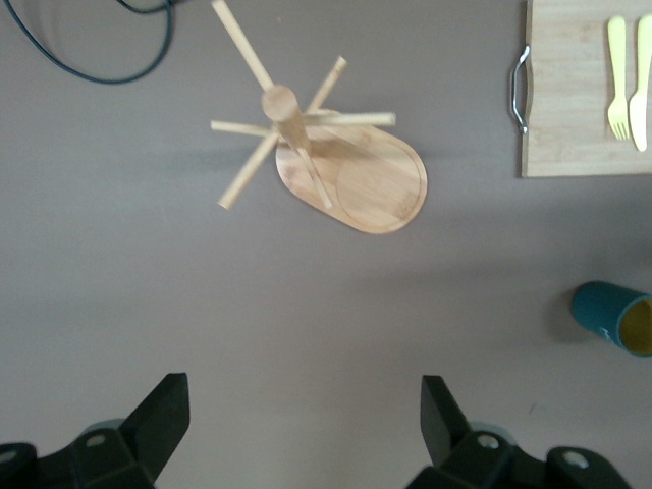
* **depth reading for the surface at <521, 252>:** 58.3 cm
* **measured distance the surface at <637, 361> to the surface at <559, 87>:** 43.5 cm
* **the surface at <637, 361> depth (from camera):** 60.9 cm
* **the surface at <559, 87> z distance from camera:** 53.5 cm
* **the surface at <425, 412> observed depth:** 14.5 cm
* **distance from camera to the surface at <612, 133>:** 54.5 cm
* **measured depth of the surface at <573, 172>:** 55.2 cm
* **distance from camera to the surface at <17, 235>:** 56.8 cm
